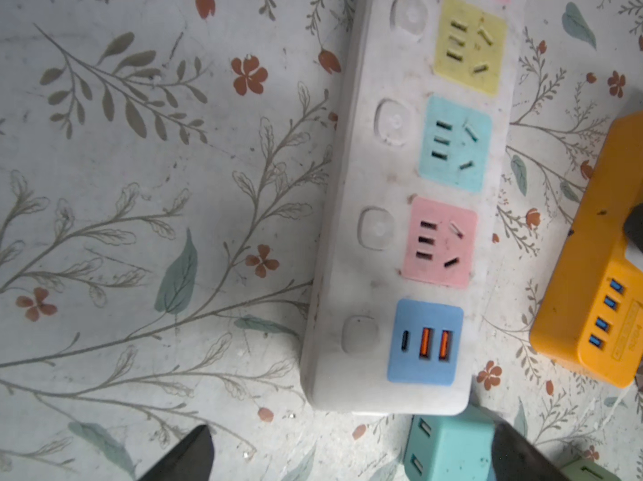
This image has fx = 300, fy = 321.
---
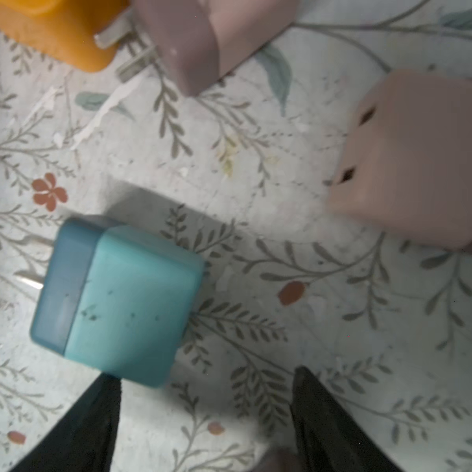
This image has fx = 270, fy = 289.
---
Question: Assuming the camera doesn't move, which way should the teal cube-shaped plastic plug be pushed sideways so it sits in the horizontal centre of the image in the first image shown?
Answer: left

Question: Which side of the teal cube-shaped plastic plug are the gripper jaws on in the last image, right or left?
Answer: right

